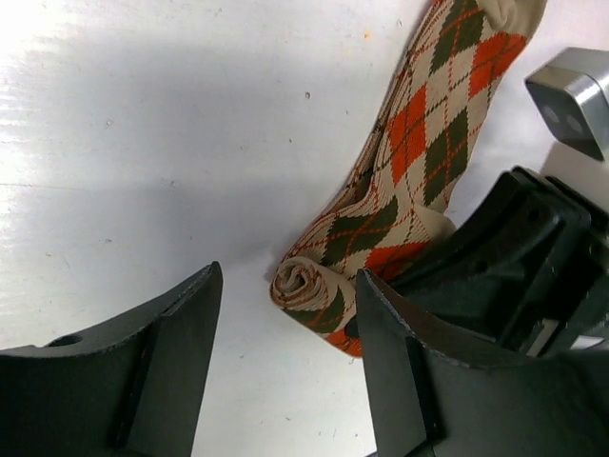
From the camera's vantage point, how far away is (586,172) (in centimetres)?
17.7

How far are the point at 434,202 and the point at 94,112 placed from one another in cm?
18.7

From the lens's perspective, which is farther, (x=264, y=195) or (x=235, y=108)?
(x=264, y=195)

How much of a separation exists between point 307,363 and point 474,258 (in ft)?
0.402

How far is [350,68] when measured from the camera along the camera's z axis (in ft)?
0.603

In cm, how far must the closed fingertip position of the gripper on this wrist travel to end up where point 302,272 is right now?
4.2

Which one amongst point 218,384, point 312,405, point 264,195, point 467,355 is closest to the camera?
point 467,355

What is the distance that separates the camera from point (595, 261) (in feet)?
0.523

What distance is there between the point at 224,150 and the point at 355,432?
246 millimetres

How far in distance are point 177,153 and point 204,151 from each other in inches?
0.45

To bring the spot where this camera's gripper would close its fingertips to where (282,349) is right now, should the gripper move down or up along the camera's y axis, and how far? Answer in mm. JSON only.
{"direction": "down", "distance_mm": 54}

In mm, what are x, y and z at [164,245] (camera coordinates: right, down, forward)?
(-63, 6, 168)

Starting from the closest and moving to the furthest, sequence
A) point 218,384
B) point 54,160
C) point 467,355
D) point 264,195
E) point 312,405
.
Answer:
point 467,355 → point 54,160 → point 264,195 → point 218,384 → point 312,405

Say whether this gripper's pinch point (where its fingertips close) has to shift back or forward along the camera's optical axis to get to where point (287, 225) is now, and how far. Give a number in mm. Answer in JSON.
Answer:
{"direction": "forward", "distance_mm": 48}

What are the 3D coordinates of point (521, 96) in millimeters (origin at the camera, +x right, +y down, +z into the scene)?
(152, -93, 256)

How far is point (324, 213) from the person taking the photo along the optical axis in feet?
0.675

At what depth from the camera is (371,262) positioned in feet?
0.702

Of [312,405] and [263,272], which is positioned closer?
[263,272]

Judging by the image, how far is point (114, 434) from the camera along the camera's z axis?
0.071 metres

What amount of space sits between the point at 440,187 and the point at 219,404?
0.185 metres

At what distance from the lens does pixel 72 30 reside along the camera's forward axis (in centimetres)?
12.7

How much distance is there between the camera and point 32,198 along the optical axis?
137mm

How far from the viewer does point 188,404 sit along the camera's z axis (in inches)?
4.27

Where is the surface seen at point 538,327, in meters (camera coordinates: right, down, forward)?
(0.111, 0.046, 0.175)

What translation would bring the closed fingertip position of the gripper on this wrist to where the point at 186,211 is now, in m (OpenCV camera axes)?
(-0.047, -0.026, 0.019)

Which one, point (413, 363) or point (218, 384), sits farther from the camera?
point (218, 384)

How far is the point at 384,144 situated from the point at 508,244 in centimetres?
7.9
